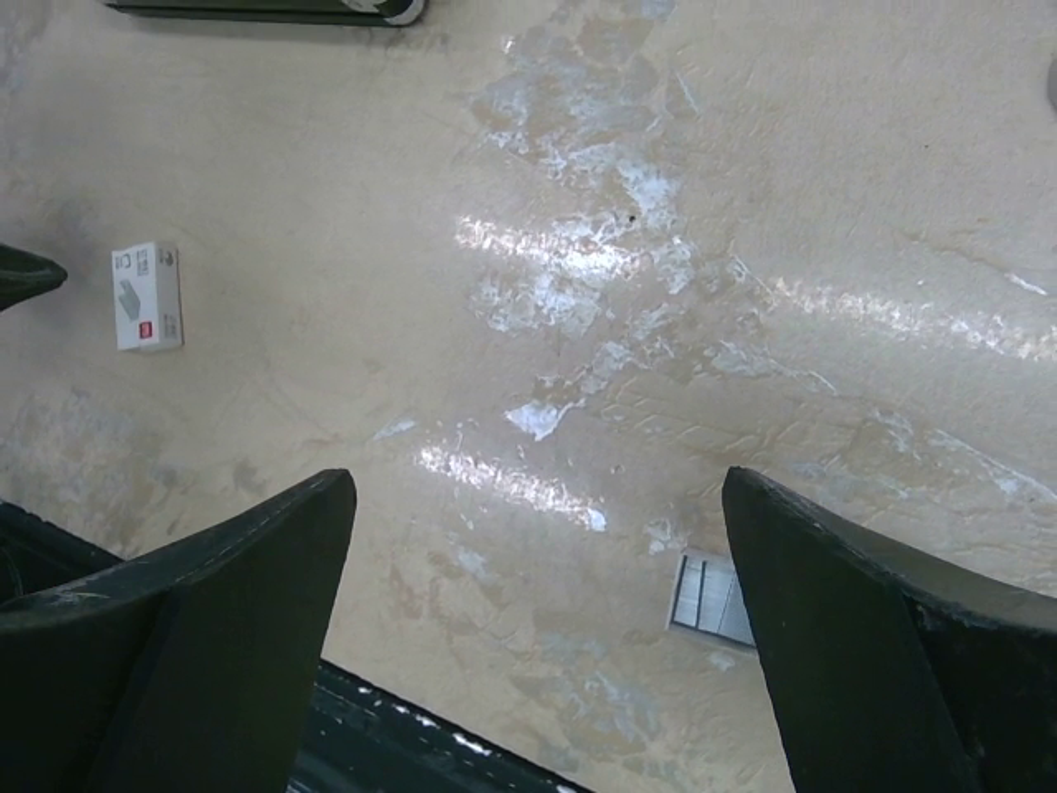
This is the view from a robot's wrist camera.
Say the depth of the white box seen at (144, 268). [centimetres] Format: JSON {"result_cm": 33.3}
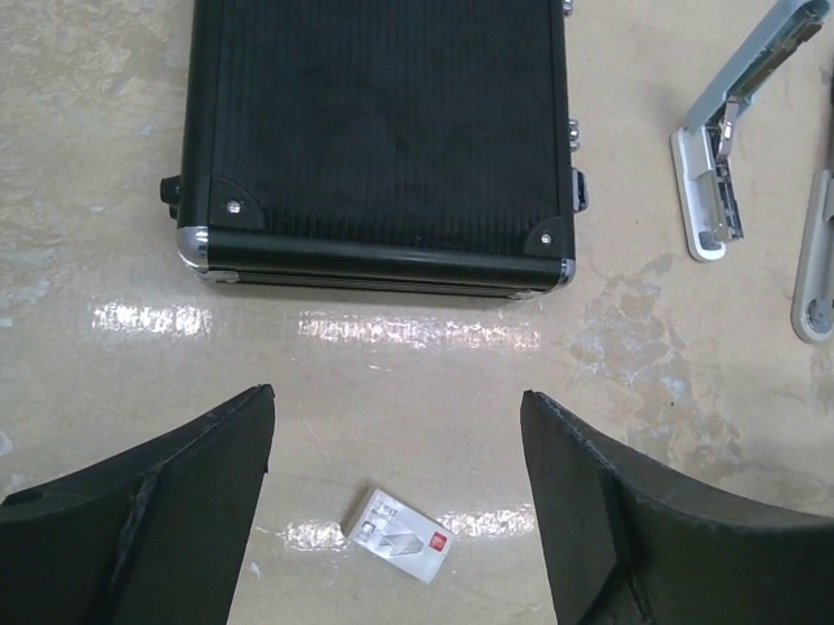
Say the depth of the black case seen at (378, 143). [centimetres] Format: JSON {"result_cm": 25.3}
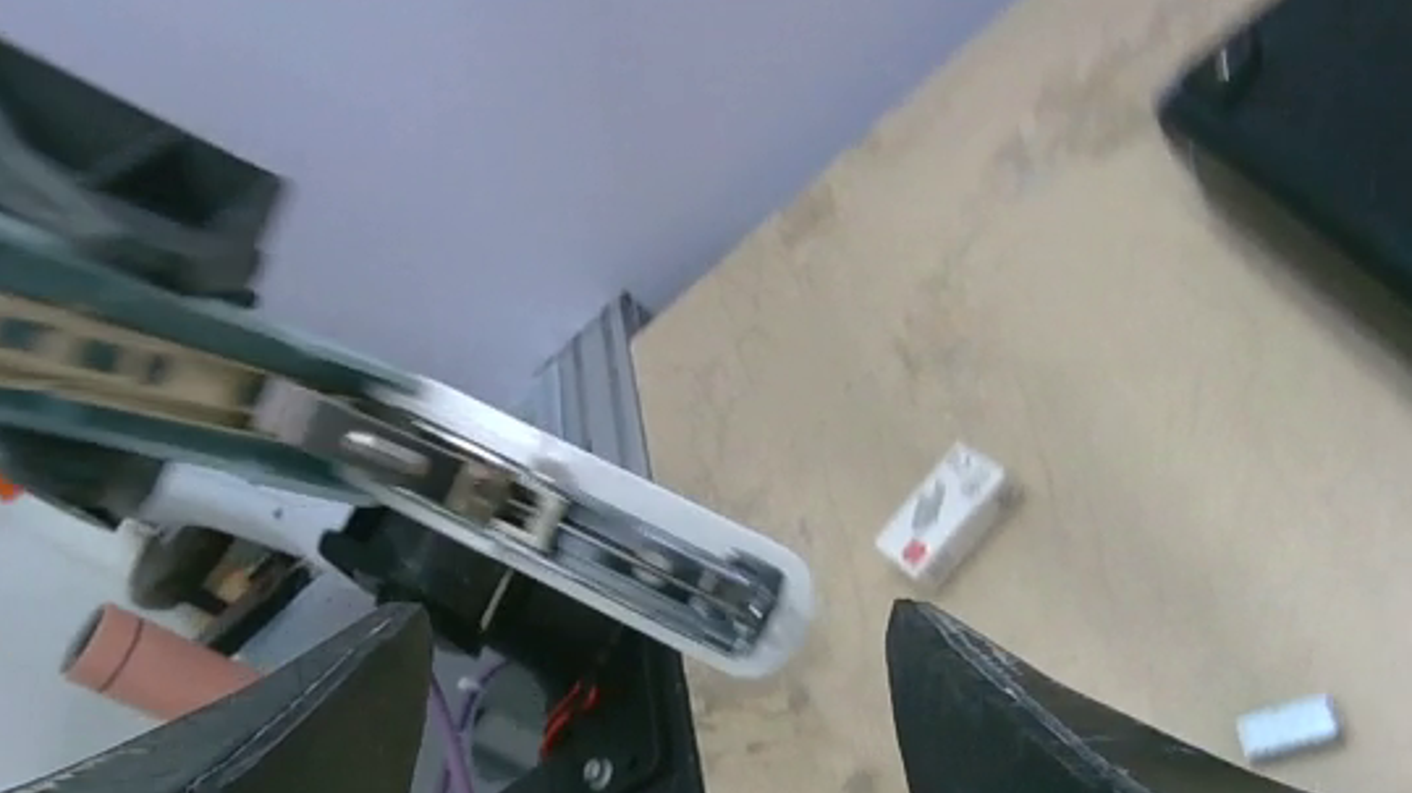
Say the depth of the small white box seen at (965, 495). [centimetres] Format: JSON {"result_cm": 39.7}
